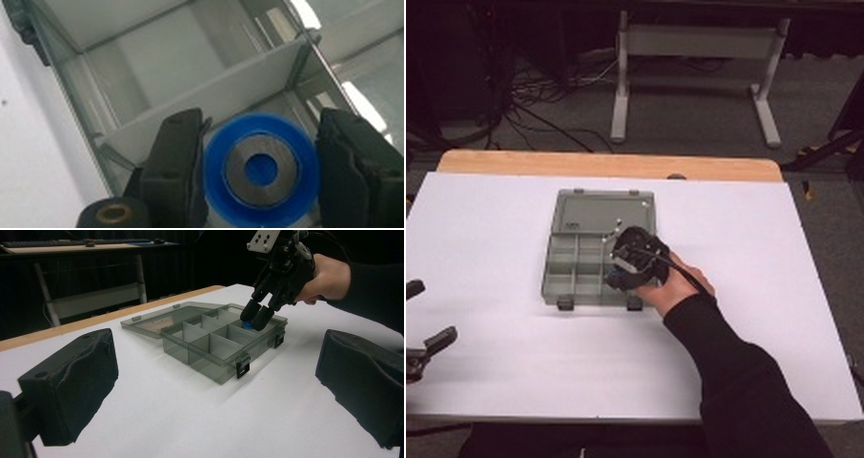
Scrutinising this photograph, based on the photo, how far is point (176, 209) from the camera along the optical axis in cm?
6.9

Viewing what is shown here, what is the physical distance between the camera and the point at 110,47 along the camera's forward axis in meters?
0.161

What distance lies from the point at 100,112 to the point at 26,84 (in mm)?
30

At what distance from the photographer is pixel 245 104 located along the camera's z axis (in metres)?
0.144

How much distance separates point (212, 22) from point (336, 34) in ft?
0.171

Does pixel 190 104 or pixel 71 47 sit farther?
pixel 71 47

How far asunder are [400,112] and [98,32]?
0.111 metres

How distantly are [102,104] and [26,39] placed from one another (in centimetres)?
3.4

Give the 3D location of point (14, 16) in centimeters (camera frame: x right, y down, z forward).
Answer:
(-5.7, -3.0, 13.3)

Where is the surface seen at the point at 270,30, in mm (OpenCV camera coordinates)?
(25, -30, 154)

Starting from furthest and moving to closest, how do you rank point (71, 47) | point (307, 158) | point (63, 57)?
point (71, 47), point (63, 57), point (307, 158)

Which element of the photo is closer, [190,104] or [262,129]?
[262,129]

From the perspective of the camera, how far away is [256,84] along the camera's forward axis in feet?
0.427

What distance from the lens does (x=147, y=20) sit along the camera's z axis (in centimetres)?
16.1

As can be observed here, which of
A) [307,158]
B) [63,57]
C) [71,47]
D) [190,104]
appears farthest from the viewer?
[71,47]

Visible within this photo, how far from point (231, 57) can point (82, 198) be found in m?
0.072

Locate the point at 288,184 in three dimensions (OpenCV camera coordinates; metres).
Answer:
(0.018, 0.014, 0.086)

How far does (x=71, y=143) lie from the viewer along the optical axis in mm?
153

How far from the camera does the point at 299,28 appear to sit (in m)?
0.114

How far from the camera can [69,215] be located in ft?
0.480

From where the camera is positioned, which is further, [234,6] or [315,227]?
[234,6]

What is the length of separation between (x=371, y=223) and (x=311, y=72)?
0.076m

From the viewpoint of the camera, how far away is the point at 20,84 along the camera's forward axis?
0.160 m
